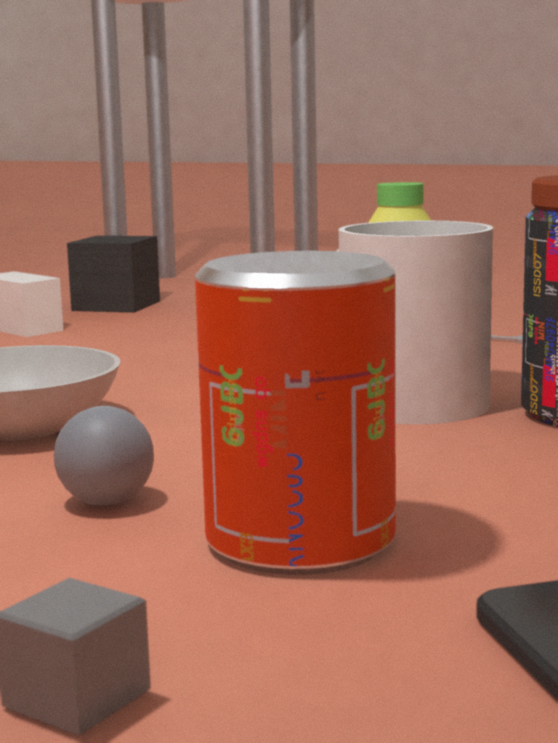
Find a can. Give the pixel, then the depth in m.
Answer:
[298,408], 0.397 m

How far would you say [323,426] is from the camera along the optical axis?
0.399 m

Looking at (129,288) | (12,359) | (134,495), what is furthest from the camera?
(129,288)

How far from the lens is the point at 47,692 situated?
1.025ft

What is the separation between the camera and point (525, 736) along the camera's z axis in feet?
1.002

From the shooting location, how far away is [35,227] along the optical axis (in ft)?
5.715

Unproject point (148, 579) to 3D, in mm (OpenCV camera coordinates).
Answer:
(-47, 75, 414)

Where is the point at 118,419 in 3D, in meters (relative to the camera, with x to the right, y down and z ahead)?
(-0.068, 0.020, 0.480)

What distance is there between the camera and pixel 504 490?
501mm

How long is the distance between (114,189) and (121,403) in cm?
47.2

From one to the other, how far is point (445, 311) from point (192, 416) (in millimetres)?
151

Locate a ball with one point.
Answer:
(104, 456)

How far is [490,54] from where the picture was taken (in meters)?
3.208

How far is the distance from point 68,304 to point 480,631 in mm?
718

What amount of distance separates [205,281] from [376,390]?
0.237ft

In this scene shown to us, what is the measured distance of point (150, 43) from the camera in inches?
44.06

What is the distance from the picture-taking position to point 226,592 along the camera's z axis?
1.316 feet

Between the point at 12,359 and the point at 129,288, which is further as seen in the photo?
the point at 129,288
